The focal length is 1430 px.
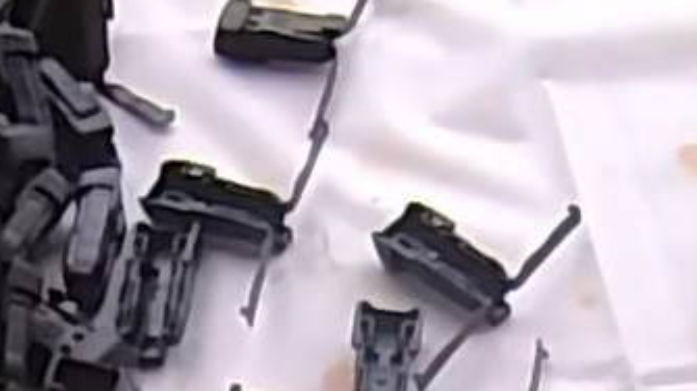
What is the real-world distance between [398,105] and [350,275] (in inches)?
3.01

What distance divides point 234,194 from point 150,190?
31mm

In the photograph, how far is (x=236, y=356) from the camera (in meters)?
0.44

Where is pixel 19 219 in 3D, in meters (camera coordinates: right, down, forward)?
(-0.102, 0.008, 0.454)

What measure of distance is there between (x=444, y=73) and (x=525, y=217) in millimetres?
77

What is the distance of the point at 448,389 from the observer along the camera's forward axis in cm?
42.4

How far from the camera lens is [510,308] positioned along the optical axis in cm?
44.5

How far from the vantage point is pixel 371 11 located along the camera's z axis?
54.1cm

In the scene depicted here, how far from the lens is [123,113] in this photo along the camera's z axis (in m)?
0.51

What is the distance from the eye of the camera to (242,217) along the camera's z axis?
0.46 m

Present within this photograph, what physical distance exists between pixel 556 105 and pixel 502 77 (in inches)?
0.88

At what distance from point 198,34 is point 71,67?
0.05 meters

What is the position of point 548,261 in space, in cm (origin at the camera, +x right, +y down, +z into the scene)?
(6.5, 2.1, 45.9)

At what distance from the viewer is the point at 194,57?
20.70 inches

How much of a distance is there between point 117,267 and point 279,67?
104mm

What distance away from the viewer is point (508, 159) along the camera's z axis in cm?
48.8

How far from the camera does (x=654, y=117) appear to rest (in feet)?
1.64

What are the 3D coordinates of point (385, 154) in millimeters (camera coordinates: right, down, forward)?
(13, -14, 493)
